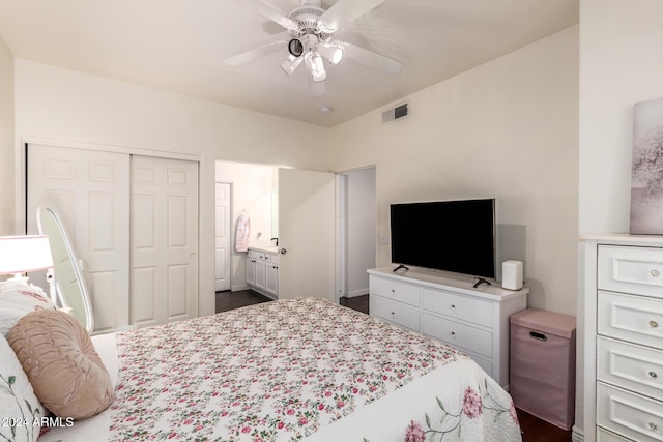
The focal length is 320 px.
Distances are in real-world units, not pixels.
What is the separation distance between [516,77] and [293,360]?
271 centimetres

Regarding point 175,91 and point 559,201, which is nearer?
point 559,201

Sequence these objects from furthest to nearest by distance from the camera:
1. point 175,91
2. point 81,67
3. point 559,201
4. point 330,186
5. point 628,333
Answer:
point 330,186 > point 175,91 > point 81,67 > point 559,201 > point 628,333

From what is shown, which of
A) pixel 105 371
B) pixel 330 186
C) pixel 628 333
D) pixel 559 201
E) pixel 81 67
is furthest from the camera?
pixel 330 186

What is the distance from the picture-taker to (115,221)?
3.18 meters

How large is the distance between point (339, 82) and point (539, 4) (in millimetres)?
1658

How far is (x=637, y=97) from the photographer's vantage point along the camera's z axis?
1.65 meters

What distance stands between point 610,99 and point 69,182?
13.7 ft

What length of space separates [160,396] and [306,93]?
9.82 ft

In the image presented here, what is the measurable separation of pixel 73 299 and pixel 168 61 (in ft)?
7.37

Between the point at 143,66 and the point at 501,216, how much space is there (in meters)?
3.39

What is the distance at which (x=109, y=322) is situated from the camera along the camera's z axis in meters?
3.15

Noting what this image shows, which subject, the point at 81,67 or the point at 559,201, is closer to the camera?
the point at 559,201

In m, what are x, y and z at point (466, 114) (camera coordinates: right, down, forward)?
(1.26, -0.99, 2.93)

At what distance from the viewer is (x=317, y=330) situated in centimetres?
186

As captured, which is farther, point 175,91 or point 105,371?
point 175,91

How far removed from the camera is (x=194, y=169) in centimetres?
363

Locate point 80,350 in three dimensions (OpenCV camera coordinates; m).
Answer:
(-0.88, 0.45, 1.10)

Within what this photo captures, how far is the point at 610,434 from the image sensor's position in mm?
1485

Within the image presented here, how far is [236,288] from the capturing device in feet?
18.7

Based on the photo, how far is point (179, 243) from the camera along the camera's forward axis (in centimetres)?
357

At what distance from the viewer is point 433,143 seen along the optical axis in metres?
3.22

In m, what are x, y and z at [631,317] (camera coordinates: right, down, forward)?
(1.34, 0.43, 1.41)
